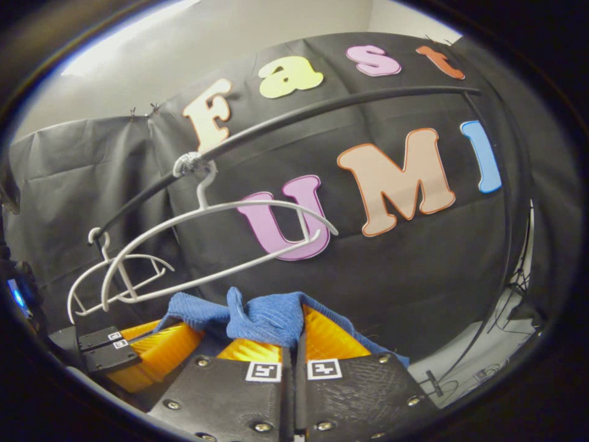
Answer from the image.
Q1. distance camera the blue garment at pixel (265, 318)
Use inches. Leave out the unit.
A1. 4.3

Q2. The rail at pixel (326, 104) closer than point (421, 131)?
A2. Yes.

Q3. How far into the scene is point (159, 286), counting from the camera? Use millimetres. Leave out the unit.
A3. 577

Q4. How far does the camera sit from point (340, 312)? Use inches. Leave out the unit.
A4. 24.9

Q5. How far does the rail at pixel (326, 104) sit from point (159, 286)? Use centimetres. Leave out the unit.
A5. 80.6

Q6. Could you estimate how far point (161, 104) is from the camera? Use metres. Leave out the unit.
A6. 0.600

